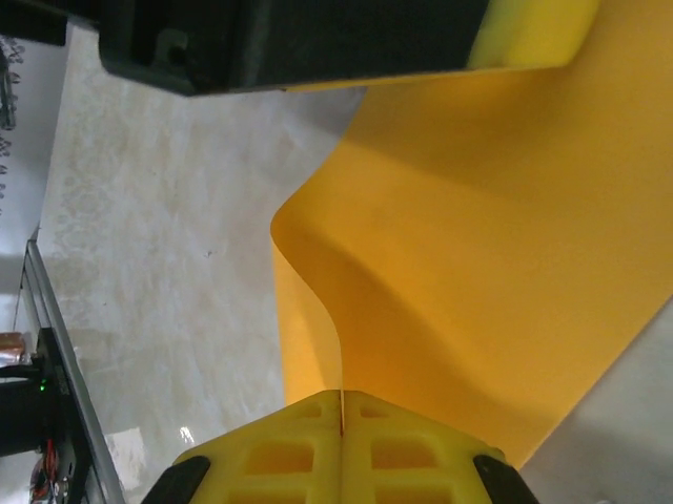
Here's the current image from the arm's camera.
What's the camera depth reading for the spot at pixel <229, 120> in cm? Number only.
19.6
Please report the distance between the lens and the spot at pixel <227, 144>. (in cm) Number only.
19.6
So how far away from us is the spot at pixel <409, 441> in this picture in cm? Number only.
7.0
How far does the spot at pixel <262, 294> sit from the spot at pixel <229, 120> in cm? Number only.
8.8
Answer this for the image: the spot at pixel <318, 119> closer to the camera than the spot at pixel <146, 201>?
Yes.
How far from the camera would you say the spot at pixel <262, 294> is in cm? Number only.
16.8
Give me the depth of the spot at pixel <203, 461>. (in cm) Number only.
6.2
